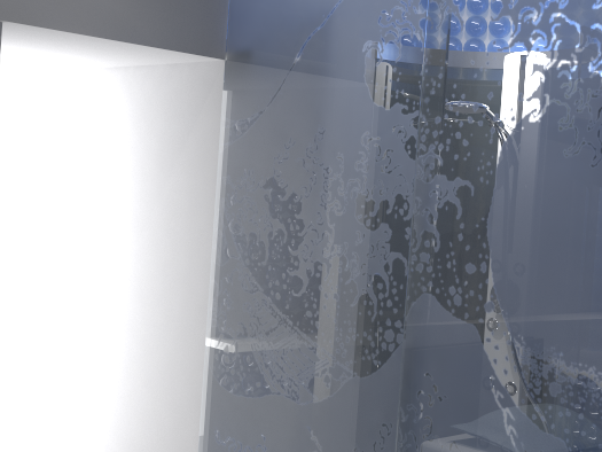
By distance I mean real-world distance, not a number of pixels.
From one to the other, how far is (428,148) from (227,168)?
101cm

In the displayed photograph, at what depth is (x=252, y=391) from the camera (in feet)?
12.5

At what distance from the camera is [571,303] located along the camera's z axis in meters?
2.82

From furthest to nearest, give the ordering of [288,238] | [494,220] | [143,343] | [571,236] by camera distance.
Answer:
[143,343] > [288,238] > [494,220] > [571,236]

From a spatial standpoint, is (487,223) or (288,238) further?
(288,238)

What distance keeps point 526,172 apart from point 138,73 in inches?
82.3

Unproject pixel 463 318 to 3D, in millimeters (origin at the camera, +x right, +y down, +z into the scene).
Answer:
(488, 277, 3078)

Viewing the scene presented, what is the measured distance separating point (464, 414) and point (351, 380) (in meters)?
0.49

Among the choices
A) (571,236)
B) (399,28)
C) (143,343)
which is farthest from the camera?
(143,343)

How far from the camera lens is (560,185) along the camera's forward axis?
2847 mm

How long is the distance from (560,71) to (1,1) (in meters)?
1.79

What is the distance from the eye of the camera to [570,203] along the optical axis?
282 cm

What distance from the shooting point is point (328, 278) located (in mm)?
3525

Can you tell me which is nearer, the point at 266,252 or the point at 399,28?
the point at 399,28

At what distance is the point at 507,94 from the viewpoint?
2979 millimetres

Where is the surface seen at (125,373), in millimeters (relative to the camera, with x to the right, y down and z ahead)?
(-766, 643, 4440)

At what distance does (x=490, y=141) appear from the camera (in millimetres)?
3020

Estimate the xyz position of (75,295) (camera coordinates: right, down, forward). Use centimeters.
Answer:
(-106, 33, 476)

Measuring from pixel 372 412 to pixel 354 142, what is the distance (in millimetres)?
899

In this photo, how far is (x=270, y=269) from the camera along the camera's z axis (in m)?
3.74

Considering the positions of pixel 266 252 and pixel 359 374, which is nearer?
pixel 359 374

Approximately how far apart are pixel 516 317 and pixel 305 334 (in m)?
0.90

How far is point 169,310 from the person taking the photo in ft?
13.9
